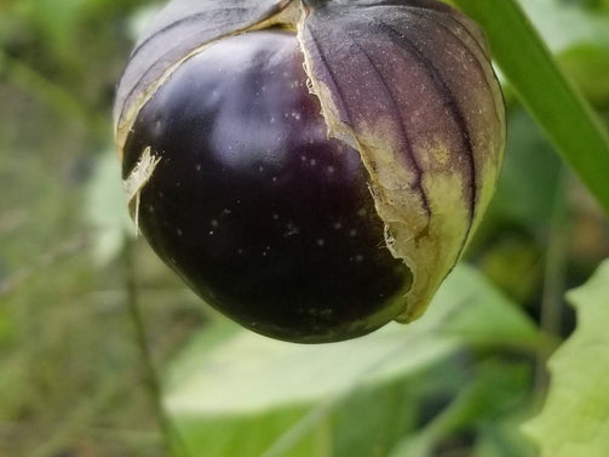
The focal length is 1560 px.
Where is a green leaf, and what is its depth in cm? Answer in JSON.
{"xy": [340, 364], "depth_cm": 31.4}
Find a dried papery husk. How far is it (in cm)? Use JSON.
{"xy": [365, 100], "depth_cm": 17.7}
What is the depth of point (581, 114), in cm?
20.8
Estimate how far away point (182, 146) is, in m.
0.180
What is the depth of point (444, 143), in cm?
17.9
